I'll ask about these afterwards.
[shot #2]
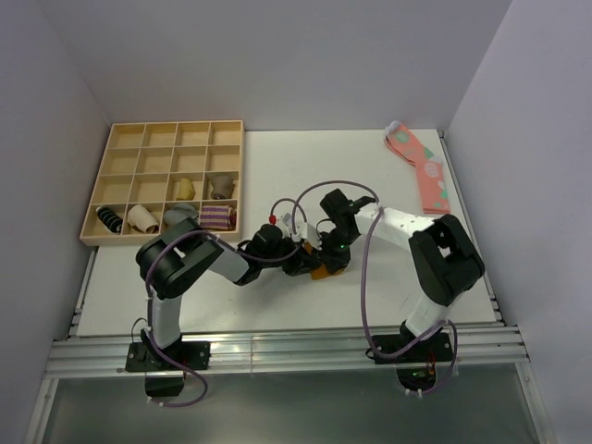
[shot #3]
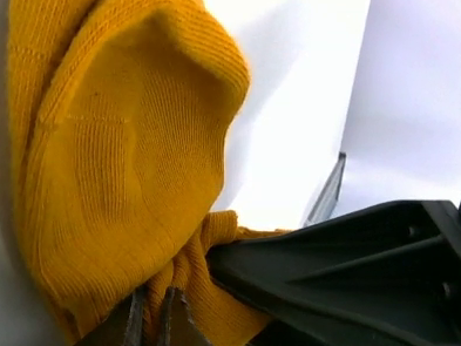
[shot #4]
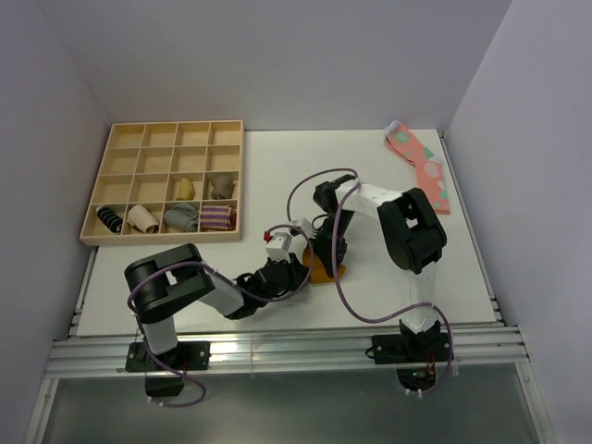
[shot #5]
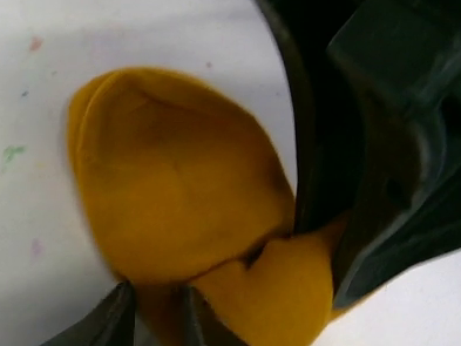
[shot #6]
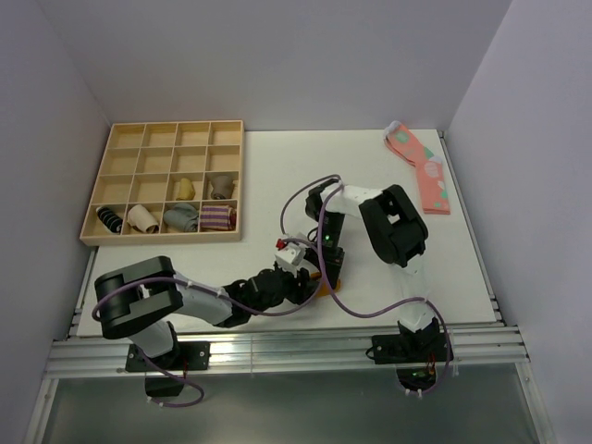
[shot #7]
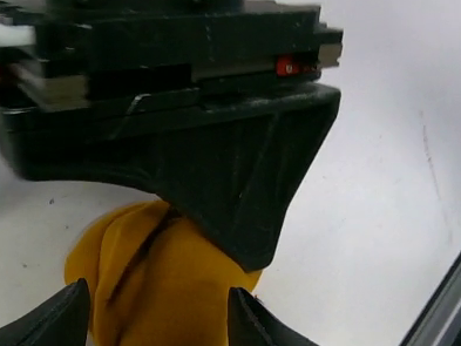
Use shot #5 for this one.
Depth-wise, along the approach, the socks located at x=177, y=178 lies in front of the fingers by four centimetres.
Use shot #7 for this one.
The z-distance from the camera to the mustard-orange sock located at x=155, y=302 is seventeen centimetres.
